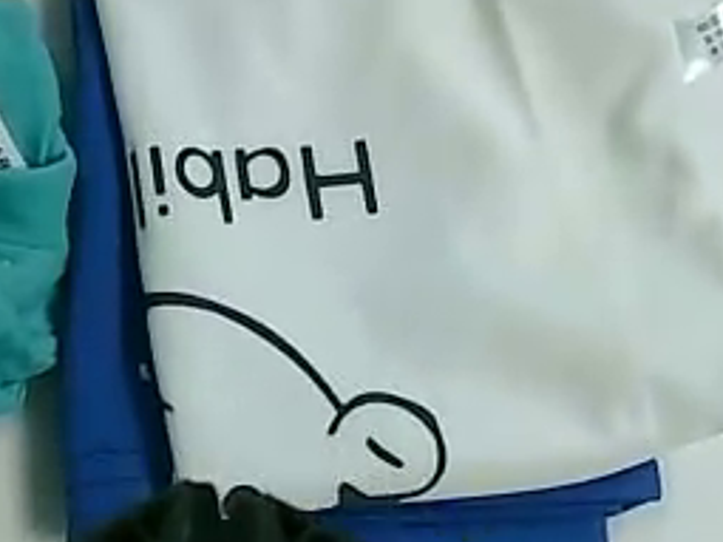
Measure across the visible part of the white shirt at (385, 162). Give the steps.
Real span ≈ 13.1 cm
Edge pixels: (138, 212), (677, 104)
Span in pixels = √((677 − 138)² + (212 − 104)²) = 550 px
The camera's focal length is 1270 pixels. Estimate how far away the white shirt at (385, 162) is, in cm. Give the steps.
Distance = focal length × real span ÷ span in pixels = 1270 × 13.1 ÷ 550 = 30.2 cm
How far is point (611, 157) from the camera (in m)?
0.306
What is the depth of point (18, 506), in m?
0.303
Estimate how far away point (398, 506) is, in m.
0.296
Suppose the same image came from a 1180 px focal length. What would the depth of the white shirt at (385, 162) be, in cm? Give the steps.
Distance = focal length × real span ÷ span in pixels = 1180 × 13.1 ÷ 550 = 28.1 cm
